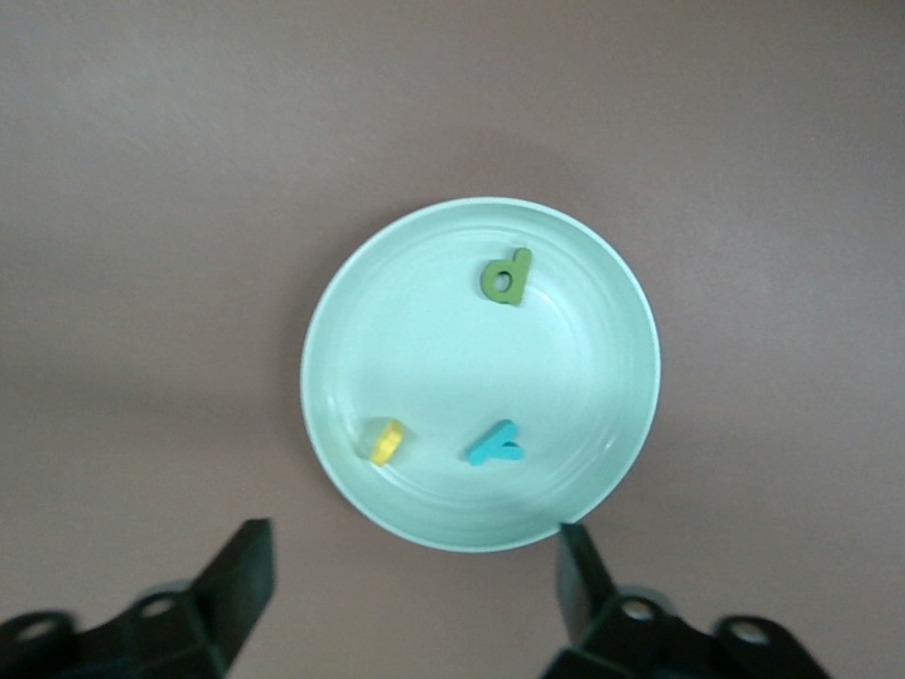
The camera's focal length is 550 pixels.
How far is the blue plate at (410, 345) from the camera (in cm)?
30.4
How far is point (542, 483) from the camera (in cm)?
33.3
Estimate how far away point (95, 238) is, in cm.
28.6
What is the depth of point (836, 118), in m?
0.33
